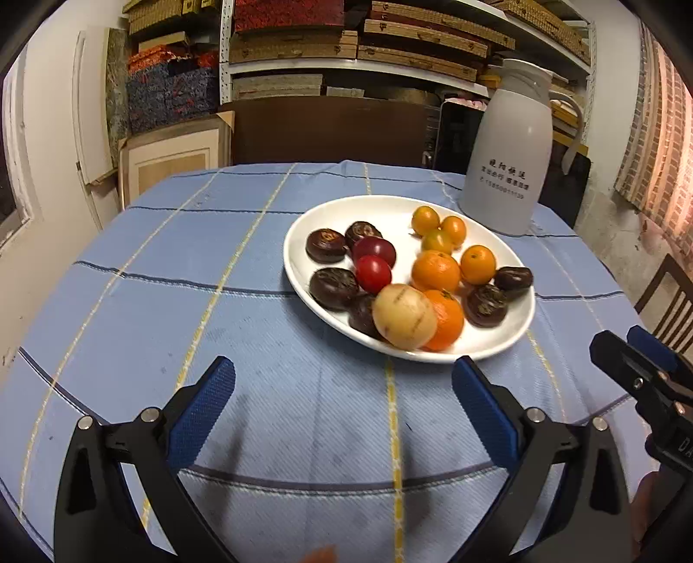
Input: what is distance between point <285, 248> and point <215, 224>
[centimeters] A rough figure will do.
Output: 17
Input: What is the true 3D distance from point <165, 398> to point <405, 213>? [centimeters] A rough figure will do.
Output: 35
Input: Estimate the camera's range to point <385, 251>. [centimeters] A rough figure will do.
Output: 23
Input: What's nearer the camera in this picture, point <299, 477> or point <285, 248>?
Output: point <299, 477>
